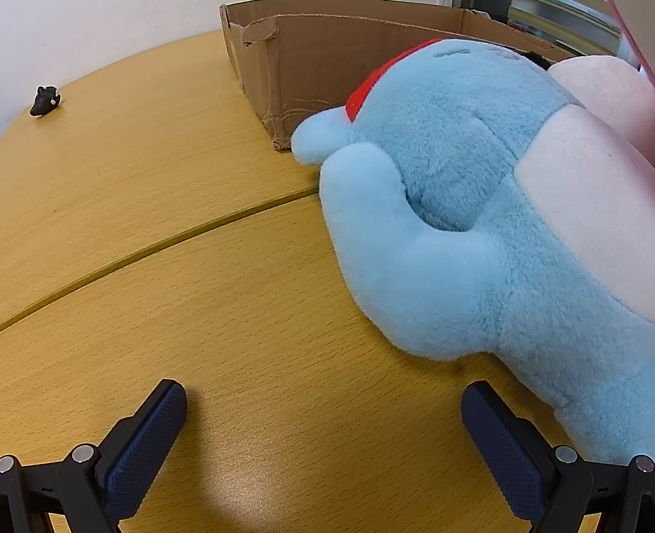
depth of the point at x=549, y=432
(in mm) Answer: About 102 mm
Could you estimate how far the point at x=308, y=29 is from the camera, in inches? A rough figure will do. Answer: About 5 in
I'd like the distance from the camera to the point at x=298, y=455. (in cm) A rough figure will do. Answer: About 10 cm
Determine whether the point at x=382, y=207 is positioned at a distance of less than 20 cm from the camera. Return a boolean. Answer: True
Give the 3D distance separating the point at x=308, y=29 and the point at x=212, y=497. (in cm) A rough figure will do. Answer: About 21 cm
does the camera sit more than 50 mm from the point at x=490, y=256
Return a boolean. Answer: True
